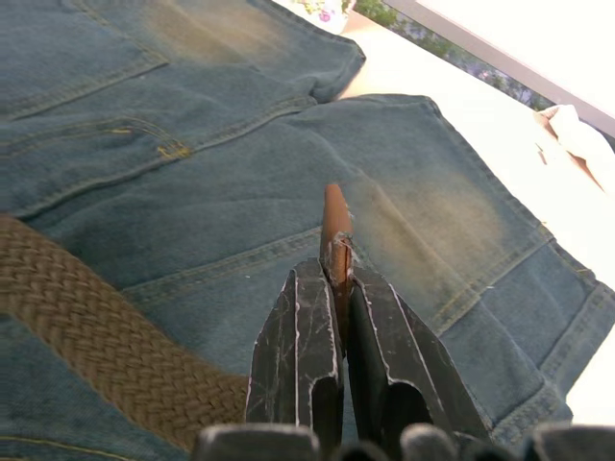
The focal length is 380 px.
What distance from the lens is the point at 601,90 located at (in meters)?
0.618

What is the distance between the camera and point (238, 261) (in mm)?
201

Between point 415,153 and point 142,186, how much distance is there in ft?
0.790

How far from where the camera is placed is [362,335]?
7.0 cm

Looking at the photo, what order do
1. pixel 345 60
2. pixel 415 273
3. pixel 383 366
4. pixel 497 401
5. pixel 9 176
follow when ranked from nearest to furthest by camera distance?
pixel 383 366, pixel 9 176, pixel 497 401, pixel 415 273, pixel 345 60

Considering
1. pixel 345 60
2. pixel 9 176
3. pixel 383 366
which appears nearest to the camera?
pixel 383 366

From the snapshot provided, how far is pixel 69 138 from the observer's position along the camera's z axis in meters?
0.201

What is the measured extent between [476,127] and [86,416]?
46.6 centimetres

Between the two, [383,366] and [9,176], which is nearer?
[383,366]

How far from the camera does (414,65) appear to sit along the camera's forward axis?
48.1 cm

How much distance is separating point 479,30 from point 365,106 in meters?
0.416

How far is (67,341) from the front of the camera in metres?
0.123

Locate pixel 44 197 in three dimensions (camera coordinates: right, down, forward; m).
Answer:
(-0.125, -0.017, 0.175)

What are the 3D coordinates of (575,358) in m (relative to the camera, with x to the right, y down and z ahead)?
(0.194, 0.092, 0.270)

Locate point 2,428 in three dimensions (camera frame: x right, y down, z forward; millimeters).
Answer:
(-99, 63, 120)

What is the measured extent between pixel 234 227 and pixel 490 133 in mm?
376

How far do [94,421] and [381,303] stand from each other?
0.393 feet

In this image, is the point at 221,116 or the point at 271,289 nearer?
the point at 271,289

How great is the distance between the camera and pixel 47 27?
0.255 metres

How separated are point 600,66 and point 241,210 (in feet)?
2.258

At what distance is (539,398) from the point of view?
8.74 inches

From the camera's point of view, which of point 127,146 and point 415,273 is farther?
point 415,273

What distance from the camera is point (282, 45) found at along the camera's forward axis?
1.177ft
